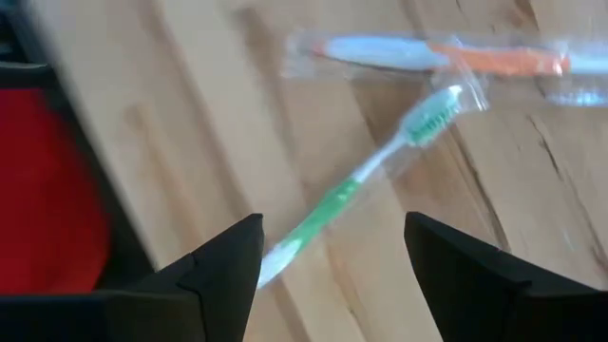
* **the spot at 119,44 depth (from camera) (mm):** 198
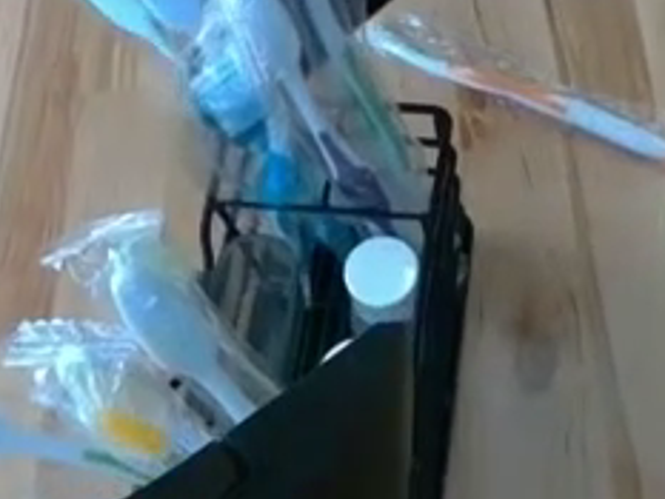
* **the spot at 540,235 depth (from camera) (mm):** 381
